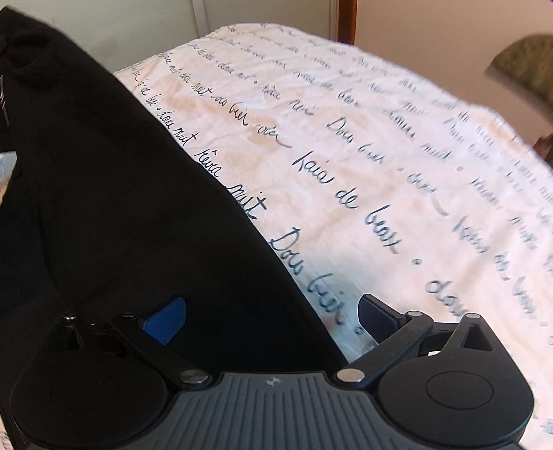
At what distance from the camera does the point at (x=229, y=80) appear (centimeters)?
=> 35.2 cm from the camera.
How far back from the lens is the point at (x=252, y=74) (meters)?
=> Depth: 0.355 m.
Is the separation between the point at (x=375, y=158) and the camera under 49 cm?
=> yep
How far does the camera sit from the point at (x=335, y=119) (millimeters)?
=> 264 mm.
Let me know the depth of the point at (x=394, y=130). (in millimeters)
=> Around 247 mm.
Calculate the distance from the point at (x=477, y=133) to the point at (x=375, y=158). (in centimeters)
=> That's roughly 16.1 cm.
